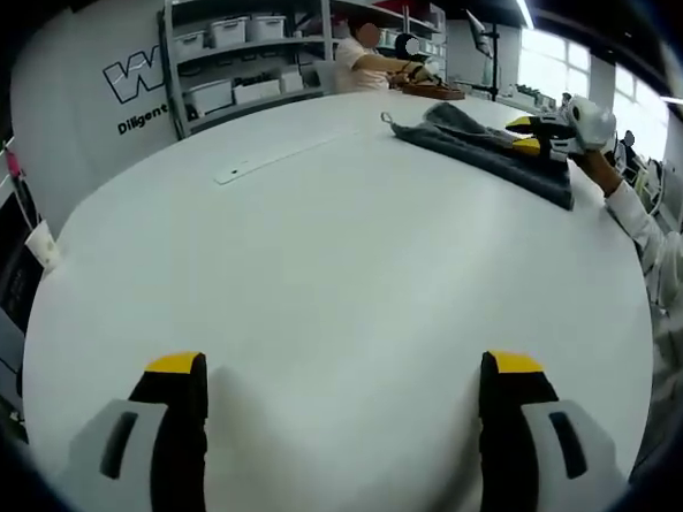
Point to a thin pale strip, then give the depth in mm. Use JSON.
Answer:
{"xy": [274, 158], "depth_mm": 363}

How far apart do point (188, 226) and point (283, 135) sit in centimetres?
33.2

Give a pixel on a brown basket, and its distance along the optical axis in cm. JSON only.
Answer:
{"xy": [435, 90], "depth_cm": 91.3}

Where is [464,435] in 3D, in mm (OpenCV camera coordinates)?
(63, 93, 87)

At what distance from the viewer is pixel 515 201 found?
0.782 ft

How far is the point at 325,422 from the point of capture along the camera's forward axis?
10.2 cm

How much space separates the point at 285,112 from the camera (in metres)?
0.726

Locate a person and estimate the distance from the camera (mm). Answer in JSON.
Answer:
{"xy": [359, 60], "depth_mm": 1038}

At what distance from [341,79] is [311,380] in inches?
60.99

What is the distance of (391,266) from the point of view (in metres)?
0.179

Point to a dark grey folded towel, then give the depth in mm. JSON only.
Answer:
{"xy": [488, 148], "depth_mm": 337}

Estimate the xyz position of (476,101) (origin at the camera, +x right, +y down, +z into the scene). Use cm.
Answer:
(79.8, -90.4, 105.6)

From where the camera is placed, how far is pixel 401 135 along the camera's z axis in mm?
392

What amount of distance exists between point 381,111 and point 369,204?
0.549 metres

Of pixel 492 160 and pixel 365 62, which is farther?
pixel 365 62

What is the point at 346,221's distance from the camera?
0.729 feet

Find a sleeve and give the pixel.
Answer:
(660, 238)

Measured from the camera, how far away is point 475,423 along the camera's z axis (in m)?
0.091

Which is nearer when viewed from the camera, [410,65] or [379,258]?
[379,258]

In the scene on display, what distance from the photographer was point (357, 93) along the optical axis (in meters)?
1.049

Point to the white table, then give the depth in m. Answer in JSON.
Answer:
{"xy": [315, 274], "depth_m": 0.178}

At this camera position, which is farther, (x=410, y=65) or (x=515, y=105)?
(x=515, y=105)

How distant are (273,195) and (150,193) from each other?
285 mm
